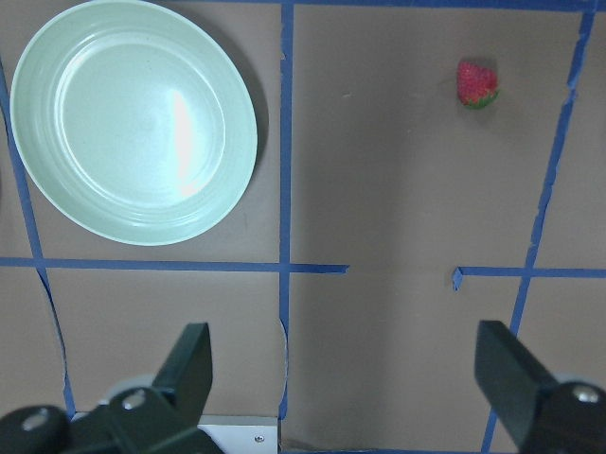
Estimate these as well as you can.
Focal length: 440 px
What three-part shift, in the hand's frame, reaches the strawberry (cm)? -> right by 11, up by 11, forward by 22
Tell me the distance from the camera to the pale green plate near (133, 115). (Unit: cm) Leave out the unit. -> 37
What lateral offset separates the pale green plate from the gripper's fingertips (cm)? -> left by 17
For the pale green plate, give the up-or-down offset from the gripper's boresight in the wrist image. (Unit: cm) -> up by 8
